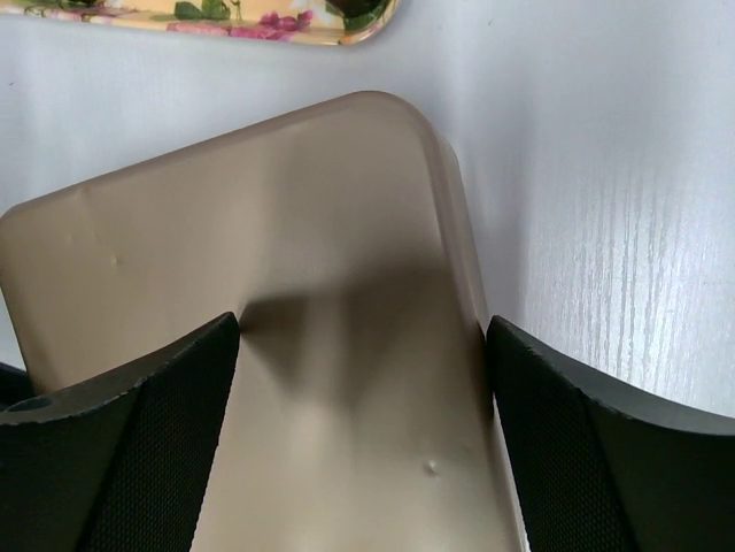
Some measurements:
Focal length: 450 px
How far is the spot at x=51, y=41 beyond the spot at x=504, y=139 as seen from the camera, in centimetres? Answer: 5.3 cm
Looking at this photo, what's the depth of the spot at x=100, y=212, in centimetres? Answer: 15.9 cm
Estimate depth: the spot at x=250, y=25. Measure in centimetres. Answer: 19.6 cm
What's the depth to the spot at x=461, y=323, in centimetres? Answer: 12.8 cm
